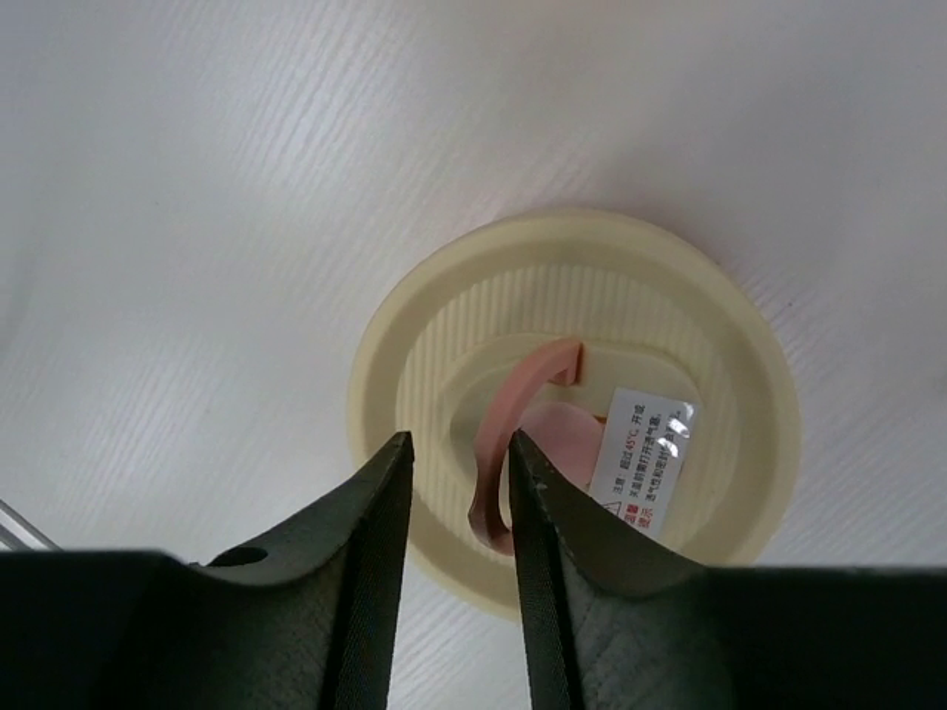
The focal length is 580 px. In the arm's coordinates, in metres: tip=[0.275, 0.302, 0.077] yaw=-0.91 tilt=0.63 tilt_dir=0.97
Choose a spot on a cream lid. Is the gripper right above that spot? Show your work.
Cream lid: at (429, 340)
Spot straight below the gripper: (500, 367)
Offset right in the image ≈ -0.016 m
Offset up in the image ≈ 0.018 m
Image right, in the arm's axes = (cos(yaw), sin(yaw)) = (cos(-0.91), sin(-0.91)) = (0.614, -0.790)
Image up, in the arm's axes = (-sin(yaw), cos(yaw)) = (0.790, 0.614)
Move = offset right * image right + offset up * image up = -0.016 * (0.614, -0.790) + 0.018 * (0.790, 0.614) = (0.004, 0.024) m
Target = tip + move = (0.275, 0.302) + (0.004, 0.024) = (0.279, 0.326) m
Length of the move = sqrt(0.004^2 + 0.024^2) = 0.024 m
Lined up (within 0.02 m)? 0.024 >= 0.02, so no
